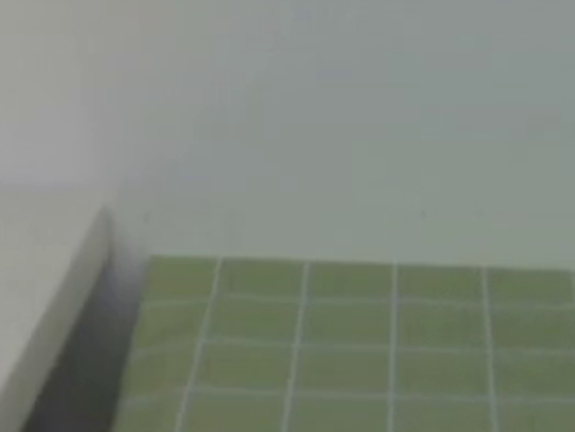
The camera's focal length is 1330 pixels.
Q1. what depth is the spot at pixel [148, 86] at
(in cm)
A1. 70.9 cm

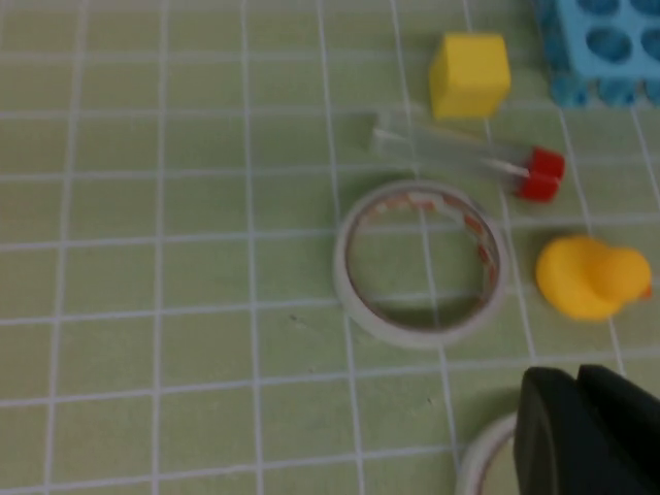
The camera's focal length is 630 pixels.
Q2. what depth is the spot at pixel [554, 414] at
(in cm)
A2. 9.4 cm

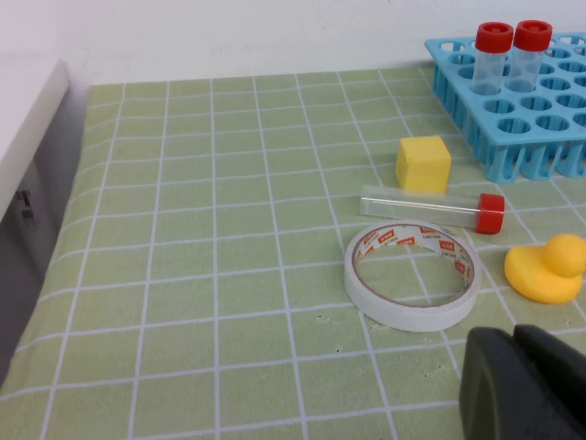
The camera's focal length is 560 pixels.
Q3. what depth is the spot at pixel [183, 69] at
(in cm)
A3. 64.6 cm

